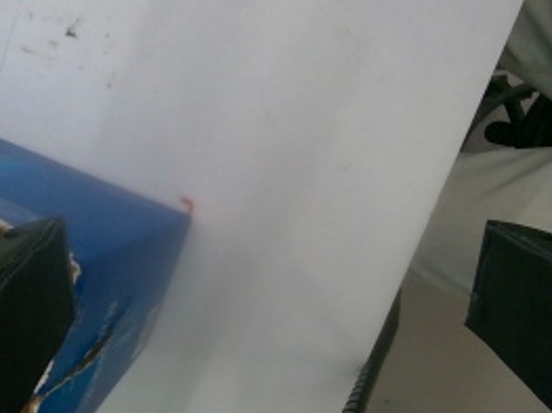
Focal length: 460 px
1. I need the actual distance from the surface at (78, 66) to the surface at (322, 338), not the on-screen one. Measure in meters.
0.240 meters
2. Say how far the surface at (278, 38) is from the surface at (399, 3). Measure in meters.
0.075 meters
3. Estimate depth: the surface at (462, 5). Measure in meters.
0.287 meters
